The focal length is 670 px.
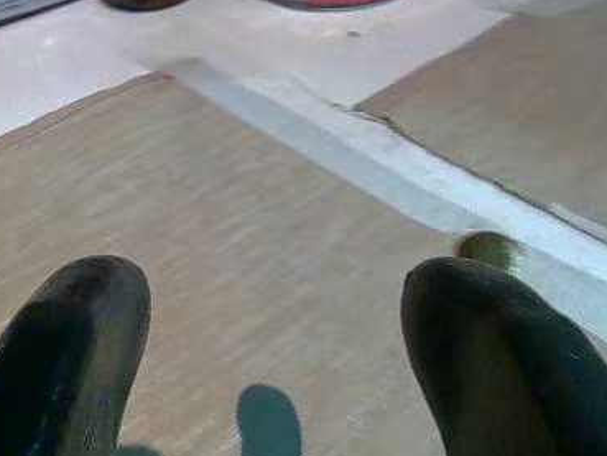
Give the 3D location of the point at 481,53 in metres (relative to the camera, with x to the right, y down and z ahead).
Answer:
(0.082, -0.082, 0.323)

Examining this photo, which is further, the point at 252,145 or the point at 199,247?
the point at 252,145

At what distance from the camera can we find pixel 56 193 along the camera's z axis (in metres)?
0.26

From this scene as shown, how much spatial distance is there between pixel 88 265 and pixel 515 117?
22.7 centimetres

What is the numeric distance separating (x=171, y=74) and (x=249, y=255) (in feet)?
0.43

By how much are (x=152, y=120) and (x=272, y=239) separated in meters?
0.09

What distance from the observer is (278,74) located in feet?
1.05

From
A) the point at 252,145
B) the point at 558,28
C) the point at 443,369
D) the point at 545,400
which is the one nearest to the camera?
the point at 545,400

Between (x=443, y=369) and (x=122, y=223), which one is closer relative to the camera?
(x=443, y=369)

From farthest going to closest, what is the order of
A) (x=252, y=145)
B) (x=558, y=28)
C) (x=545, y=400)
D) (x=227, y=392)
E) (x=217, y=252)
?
(x=558, y=28) > (x=252, y=145) > (x=217, y=252) > (x=227, y=392) > (x=545, y=400)

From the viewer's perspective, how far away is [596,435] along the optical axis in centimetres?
6.5

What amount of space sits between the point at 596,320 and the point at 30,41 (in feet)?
1.02

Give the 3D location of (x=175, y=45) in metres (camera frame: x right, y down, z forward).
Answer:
(-0.068, -0.097, 0.347)

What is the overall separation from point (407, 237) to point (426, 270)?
133 mm

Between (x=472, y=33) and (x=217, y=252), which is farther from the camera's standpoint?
(x=472, y=33)

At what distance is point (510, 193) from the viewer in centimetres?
25.3

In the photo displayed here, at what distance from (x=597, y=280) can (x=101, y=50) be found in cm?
26.1

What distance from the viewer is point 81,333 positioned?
0.07 meters

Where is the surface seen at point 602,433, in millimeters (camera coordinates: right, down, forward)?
(27, 19, 65)

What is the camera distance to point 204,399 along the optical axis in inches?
7.40

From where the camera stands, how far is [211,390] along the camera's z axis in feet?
0.62

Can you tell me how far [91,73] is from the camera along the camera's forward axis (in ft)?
1.08

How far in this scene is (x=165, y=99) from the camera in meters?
0.30
